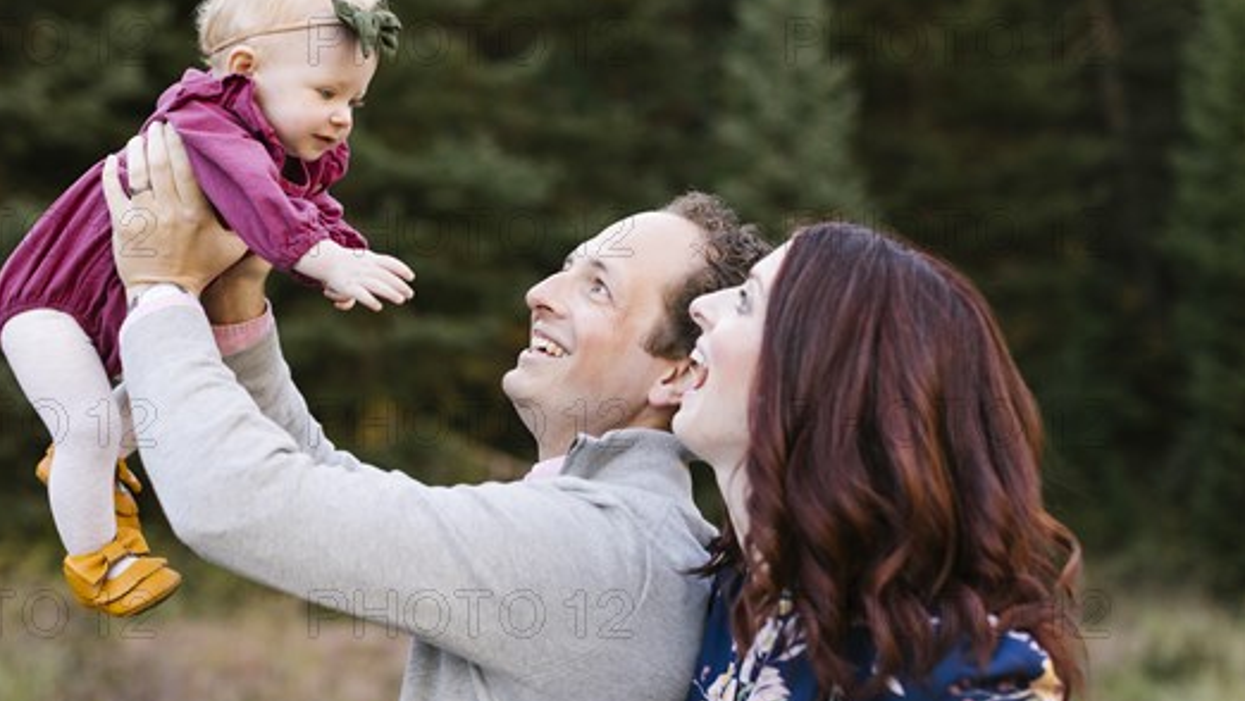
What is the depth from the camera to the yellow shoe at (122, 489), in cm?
291.2
